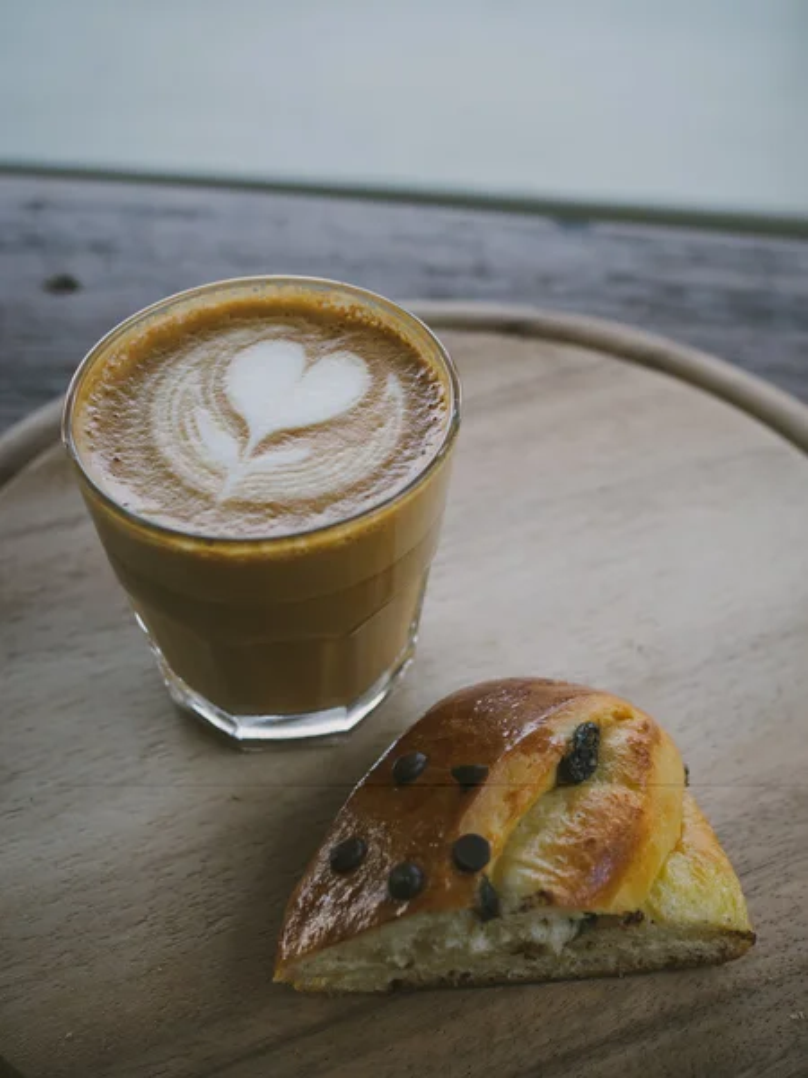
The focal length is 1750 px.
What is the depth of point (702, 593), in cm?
42.5
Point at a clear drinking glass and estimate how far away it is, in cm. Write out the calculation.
Pixel: (286, 586)
Opposite edges: (272, 277), (282, 737)
Span in pixels = sqrt((282 - 272)^2 + (737 - 277)^2) = 460 px
Actual span ≈ 10.0 cm
Distance = focal length * actual span / span in pixels = 1750 * 10.0 / 460 = 38.0 cm
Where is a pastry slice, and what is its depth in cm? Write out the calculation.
Pixel: (516, 852)
Opposite edges: (293, 895), (706, 823)
Span in pixels = sqrt((706 - 293)^2 + (895 - 823)^2) = 419 px
Actual span ≈ 8.5 cm
Distance = focal length * actual span / span in pixels = 1750 * 8.5 / 419 = 35.5 cm
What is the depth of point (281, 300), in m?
0.411
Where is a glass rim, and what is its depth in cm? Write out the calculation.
Pixel: (227, 284)
Opposite edges: (61, 432), (460, 388)
Span in pixels = sqrt((460 - 61)^2 + (432 - 388)^2) = 401 px
Actual span ≈ 9.3 cm
Distance = focal length * actual span / span in pixels = 1750 * 9.3 / 401 = 40.6 cm
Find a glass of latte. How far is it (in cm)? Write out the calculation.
Pixel: (268, 493)
Opposite edges: (250, 281), (293, 737)
Span in pixels = sqrt((293 - 250)^2 + (737 - 281)^2) = 458 px
Actual span ≈ 10.0 cm
Distance = focal length * actual span / span in pixels = 1750 * 10.0 / 458 = 38.2 cm
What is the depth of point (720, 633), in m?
0.416
